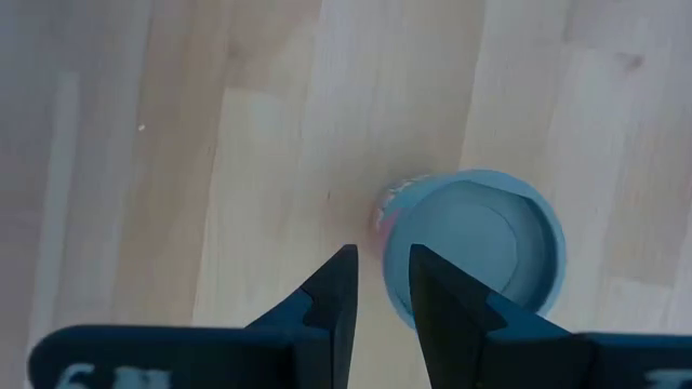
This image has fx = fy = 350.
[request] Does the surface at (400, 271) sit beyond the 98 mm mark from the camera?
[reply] yes
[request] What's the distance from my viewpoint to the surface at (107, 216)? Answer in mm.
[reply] about 204 mm
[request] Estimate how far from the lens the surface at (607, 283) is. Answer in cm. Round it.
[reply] about 21 cm
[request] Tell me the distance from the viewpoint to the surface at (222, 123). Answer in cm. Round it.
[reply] about 20 cm
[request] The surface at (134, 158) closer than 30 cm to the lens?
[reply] yes
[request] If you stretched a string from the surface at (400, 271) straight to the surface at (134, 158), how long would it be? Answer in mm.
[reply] about 170 mm
